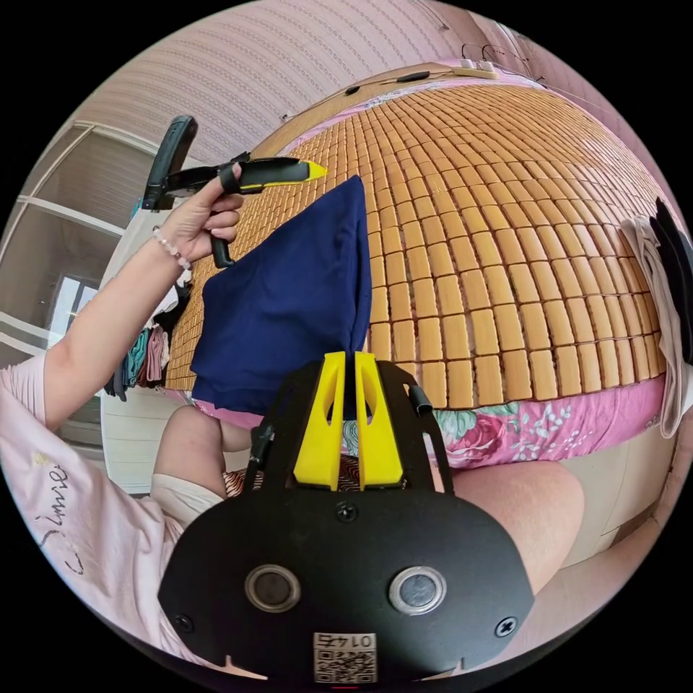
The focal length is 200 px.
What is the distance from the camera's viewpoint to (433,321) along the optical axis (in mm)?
157

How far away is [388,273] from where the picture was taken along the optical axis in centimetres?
18.5

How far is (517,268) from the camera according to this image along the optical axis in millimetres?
123

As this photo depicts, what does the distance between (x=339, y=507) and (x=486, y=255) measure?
198 millimetres

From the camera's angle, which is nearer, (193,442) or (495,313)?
(495,313)

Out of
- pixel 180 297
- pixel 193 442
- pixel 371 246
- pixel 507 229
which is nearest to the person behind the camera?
pixel 507 229

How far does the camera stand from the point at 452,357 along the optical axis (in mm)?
144

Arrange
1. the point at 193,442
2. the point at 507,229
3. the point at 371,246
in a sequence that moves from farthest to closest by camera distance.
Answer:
the point at 193,442 → the point at 371,246 → the point at 507,229

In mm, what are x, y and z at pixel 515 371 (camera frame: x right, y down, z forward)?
(122, 13, 117)

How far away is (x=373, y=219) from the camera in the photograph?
0.207 metres

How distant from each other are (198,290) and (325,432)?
27.70 inches

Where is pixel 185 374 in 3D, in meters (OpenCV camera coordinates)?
(-0.448, 0.056, 0.456)

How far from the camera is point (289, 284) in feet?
0.770

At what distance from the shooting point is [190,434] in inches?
14.46

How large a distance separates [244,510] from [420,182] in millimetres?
305

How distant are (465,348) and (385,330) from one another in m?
0.070

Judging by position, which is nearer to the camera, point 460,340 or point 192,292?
point 460,340

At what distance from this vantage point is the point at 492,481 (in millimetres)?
115

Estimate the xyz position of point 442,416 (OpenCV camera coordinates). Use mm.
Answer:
(74, 49, 143)

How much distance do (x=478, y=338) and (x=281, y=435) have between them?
148mm

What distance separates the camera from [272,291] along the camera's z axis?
24.9cm

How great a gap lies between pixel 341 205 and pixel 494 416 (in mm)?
265
